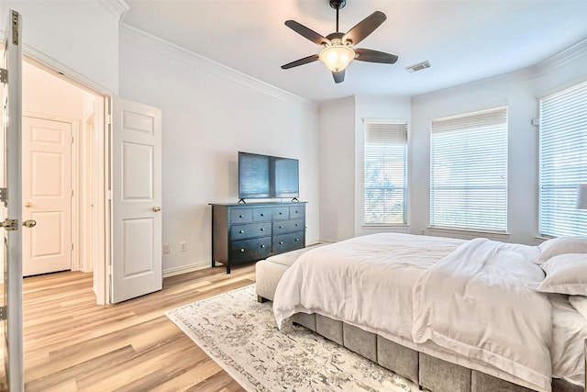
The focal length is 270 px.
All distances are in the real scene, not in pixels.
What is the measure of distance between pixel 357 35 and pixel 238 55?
188cm

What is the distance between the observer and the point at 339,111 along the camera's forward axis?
211 inches

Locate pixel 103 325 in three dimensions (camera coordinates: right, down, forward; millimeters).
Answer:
(-1564, 1063, 2234)

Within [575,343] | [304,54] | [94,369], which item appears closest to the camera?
[575,343]

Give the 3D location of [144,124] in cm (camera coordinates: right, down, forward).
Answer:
(-158, -76, 288)

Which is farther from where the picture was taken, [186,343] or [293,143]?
[293,143]

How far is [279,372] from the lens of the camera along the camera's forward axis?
5.46 feet

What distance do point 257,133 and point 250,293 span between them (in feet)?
8.63

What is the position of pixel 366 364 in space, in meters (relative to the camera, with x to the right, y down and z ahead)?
(0.46, 1.07, 1.73)

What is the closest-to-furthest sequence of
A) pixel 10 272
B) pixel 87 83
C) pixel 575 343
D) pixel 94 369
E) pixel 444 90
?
pixel 575 343 < pixel 10 272 < pixel 94 369 < pixel 87 83 < pixel 444 90

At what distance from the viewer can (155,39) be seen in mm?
3229

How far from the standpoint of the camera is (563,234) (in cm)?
346

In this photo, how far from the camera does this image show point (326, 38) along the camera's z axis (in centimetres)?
237

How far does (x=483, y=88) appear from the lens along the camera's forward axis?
428cm

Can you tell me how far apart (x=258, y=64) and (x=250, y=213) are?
6.89 ft

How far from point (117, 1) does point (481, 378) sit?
392cm

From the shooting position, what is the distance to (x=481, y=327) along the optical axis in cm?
130

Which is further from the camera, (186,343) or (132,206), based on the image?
(132,206)

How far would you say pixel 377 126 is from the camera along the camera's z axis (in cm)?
511

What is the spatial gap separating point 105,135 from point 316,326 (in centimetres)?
264

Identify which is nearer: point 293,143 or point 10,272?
point 10,272

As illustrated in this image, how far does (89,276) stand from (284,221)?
107 inches

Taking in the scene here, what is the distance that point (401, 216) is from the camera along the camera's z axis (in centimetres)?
508
